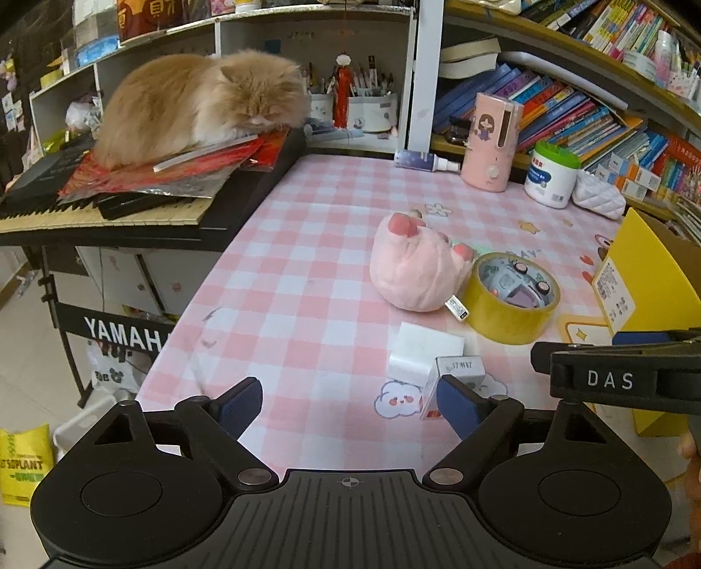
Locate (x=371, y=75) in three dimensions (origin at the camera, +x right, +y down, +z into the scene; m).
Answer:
(0.046, -0.550, 0.658)

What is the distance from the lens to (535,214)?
473 mm

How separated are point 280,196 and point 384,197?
154 millimetres

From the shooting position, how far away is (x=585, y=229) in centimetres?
46.2

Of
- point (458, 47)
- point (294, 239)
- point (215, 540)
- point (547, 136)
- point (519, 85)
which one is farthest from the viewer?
point (547, 136)

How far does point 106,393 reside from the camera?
0.966 m

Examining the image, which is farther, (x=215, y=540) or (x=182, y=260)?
(x=182, y=260)

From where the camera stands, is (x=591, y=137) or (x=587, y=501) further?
(x=591, y=137)

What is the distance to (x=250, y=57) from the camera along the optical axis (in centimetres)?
38.4

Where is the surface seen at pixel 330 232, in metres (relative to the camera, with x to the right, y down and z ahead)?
(-0.026, -0.084, 0.390)

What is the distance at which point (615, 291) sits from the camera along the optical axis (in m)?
0.289

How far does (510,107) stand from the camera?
40.6 cm

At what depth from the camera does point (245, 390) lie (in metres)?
0.121

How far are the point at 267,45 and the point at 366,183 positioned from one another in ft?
1.963

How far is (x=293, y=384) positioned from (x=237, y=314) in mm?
92

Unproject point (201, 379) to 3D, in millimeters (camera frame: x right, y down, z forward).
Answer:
(-120, 61, 237)

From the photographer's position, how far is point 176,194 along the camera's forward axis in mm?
349

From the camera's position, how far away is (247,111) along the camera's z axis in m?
0.420

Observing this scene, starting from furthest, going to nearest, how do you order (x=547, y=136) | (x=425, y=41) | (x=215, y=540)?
(x=547, y=136), (x=425, y=41), (x=215, y=540)

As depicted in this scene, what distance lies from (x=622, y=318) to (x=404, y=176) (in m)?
0.409

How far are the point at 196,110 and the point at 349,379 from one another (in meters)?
0.469

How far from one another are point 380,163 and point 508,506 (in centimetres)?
60.1

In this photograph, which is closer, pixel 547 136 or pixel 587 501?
pixel 587 501
